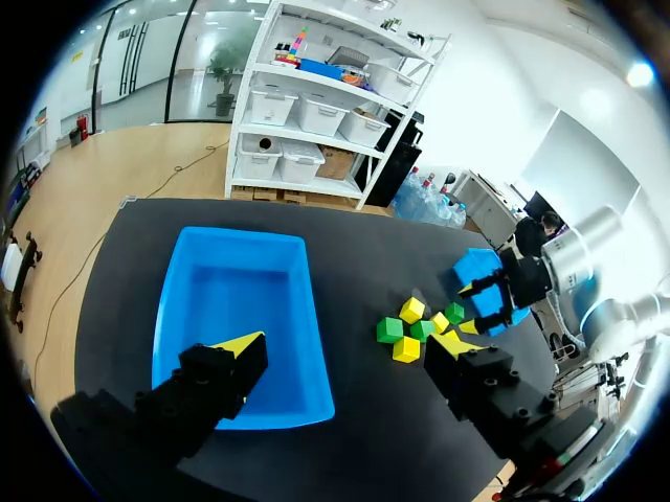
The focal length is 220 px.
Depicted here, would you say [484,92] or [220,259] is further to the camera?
[484,92]

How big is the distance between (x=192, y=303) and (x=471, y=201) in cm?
337.8

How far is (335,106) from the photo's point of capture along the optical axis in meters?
1.203

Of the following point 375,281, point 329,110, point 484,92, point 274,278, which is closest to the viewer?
point 274,278

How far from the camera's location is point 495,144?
2.135 m

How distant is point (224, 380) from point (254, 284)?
0.248 metres

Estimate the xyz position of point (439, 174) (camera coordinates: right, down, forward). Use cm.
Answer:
(113.4, -98.4, 236.5)

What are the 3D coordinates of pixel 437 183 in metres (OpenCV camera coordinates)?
(1.136, -0.892, 2.460)

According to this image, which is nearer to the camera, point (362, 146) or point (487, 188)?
point (362, 146)

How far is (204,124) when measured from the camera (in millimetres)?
1980

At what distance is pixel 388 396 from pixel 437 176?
8.655 feet

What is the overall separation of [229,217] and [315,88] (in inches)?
61.92

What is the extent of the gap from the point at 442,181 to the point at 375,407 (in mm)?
2754

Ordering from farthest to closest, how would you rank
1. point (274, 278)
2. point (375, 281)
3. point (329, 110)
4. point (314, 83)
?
1. point (314, 83)
2. point (329, 110)
3. point (375, 281)
4. point (274, 278)

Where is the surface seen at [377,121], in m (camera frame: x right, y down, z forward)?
(0.221, -0.920, 1.306)

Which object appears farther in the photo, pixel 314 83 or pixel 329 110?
pixel 314 83

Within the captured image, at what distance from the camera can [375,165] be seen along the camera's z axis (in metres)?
1.746

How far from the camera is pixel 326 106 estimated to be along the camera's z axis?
44.65 inches

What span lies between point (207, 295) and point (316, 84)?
1.756m

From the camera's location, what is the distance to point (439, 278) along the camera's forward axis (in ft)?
1.591

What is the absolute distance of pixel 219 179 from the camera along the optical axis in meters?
1.454

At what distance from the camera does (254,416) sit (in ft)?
0.597

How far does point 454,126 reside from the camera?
74.80 inches
